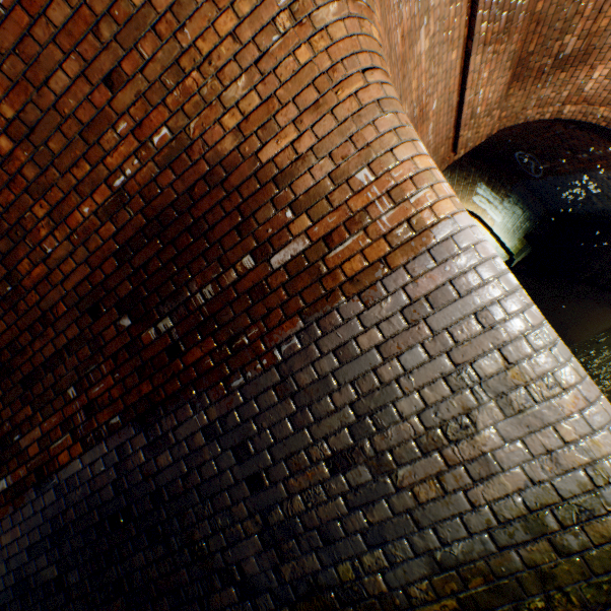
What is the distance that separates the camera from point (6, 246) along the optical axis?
2.26 m

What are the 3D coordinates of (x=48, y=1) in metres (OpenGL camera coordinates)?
(-1.34, 1.58, -1.66)

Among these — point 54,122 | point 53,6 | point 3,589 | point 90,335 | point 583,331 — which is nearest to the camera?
point 53,6

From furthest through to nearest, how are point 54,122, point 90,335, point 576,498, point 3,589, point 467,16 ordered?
point 467,16 → point 3,589 → point 90,335 → point 54,122 → point 576,498

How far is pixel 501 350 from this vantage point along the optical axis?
1.48 meters

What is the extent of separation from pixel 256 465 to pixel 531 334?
1555mm

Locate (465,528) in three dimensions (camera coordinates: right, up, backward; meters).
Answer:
(0.72, -1.00, -1.47)

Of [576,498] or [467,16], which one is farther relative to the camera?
[467,16]

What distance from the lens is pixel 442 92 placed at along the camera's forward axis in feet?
15.1

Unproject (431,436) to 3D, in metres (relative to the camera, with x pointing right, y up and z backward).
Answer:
(0.60, -0.62, -1.55)

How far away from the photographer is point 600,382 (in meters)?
4.89

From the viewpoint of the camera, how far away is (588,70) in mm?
5164

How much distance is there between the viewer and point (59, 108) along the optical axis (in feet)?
6.25

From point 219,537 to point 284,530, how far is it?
0.43 metres

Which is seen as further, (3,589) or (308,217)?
(3,589)

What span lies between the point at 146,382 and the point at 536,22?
641 cm

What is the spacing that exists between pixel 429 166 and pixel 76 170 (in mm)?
2133

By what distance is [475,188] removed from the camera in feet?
43.8

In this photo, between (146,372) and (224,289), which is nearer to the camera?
(224,289)

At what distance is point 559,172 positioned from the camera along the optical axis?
27.8 feet

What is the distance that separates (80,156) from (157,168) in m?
0.50

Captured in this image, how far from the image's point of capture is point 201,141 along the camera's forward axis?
1924 mm

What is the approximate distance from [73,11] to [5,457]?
311 centimetres
